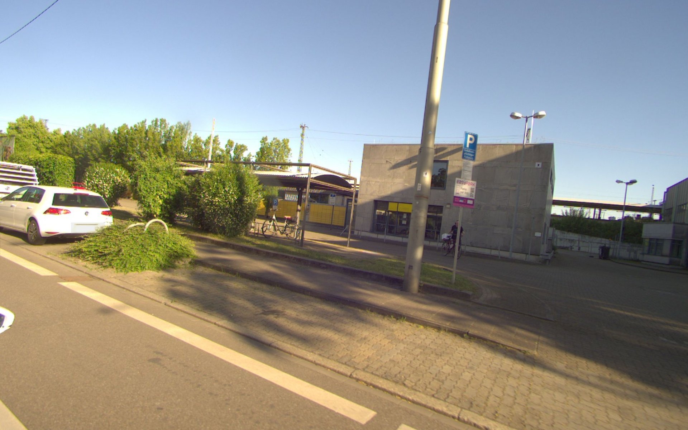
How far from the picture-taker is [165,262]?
7.80 m

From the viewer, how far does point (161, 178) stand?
13.1 m

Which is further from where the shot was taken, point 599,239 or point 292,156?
point 599,239

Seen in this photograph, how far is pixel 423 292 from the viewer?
7378 mm

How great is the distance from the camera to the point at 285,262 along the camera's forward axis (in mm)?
9427

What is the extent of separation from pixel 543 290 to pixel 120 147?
168 feet

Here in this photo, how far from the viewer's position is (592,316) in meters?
7.22

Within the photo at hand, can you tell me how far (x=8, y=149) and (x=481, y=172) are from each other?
28.1 meters

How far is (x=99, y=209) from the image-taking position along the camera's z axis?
31.3ft

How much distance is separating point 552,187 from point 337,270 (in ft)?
72.8

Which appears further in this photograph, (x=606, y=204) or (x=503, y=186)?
(x=606, y=204)

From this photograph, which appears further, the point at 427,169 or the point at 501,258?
the point at 501,258

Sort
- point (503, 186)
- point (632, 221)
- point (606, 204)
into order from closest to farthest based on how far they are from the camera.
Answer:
point (503, 186) → point (632, 221) → point (606, 204)

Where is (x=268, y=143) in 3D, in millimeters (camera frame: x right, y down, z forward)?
(-7383, -7489, 33924)

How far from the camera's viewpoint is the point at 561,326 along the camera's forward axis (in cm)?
608

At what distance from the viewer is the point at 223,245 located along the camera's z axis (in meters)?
10.8

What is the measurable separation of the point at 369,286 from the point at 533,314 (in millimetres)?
3119

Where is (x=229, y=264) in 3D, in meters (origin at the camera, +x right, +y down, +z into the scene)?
(-2.71, 0.90, 8.27)

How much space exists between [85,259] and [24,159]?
1615cm

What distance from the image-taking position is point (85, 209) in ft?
30.5

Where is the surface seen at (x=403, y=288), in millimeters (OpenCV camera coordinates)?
(1240, 1329, 7576)

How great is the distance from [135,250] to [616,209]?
97.8m

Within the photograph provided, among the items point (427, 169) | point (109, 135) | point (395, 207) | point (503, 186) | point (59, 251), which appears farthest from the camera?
point (109, 135)
